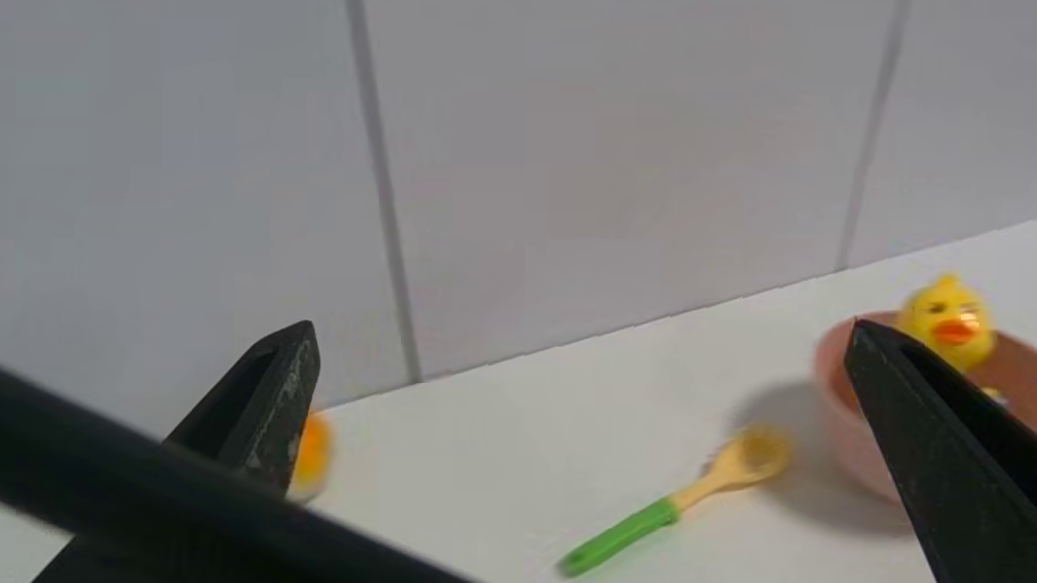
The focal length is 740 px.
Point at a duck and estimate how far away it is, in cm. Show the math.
Position in the image: (946, 323)
Endpoints: (916, 293), (992, 350)
Apparent size = sqrt((992 - 916)**2 + (350 - 293)**2) = 95 px
Physical size ~ 5.3 cm
Depth = focal length * physical size / apparent size = 740 * 5.3 / 95 = 41.3 cm
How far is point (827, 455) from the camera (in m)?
0.49
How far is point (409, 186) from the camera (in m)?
0.49
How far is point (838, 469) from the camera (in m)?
0.48
